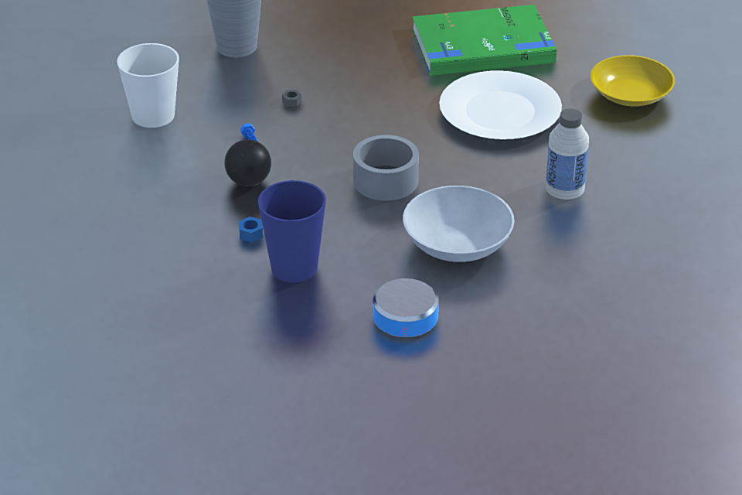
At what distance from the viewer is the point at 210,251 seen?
7.957 ft

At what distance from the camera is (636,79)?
2750mm

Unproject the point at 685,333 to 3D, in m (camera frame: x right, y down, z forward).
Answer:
(0.405, 0.111, 2.293)

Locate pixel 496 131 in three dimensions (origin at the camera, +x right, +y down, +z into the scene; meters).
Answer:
(0.185, -0.171, 2.630)

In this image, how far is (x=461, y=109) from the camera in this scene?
268.1 centimetres

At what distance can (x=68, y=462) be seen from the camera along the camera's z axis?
2112 millimetres

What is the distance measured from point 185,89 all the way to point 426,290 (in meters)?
0.634

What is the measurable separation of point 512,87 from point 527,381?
653 mm

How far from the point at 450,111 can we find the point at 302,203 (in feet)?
1.269

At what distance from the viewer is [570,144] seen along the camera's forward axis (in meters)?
2.462

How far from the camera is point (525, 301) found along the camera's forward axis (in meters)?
2.343

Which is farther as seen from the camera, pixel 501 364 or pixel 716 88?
pixel 716 88

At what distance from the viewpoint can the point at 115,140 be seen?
2631 mm

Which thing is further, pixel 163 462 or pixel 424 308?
pixel 424 308

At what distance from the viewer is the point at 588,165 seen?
2.580 metres

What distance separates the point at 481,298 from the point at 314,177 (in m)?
0.353

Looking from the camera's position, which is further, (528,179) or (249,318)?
(528,179)
